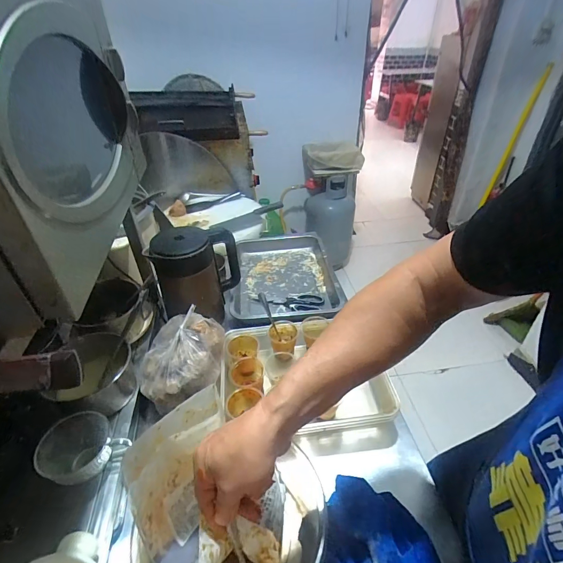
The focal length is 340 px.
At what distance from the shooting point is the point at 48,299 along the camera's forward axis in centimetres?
30.3

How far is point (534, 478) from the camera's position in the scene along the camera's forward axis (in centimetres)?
28.4

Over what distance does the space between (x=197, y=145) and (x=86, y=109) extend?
0.811m

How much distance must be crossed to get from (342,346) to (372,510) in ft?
1.035

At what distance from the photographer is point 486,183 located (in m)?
2.075

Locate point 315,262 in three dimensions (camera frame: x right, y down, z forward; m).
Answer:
(0.106, -0.059, 1.050)

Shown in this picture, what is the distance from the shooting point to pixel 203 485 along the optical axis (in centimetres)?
34.7

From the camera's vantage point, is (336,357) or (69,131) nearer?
(336,357)

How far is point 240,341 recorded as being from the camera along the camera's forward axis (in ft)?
2.340

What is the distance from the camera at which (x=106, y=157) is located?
1.790 ft

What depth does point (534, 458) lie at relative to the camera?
28.4 centimetres

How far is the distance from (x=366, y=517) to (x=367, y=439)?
0.154m

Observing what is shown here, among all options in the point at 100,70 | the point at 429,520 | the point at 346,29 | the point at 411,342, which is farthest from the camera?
the point at 346,29

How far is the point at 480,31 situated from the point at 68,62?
216.9cm

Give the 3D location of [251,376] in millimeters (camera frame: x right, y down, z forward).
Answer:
(-61, 193, 691)

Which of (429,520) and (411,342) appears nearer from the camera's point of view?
(411,342)

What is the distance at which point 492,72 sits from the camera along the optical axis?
1689mm

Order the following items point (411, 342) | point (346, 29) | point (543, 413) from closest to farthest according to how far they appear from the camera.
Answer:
1. point (543, 413)
2. point (411, 342)
3. point (346, 29)

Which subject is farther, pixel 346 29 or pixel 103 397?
pixel 346 29

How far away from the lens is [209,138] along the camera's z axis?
4.286 feet

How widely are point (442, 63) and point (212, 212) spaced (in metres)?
2.078

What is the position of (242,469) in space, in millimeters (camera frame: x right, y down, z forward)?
(-37, 179, 324)

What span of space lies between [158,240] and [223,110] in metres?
1.074
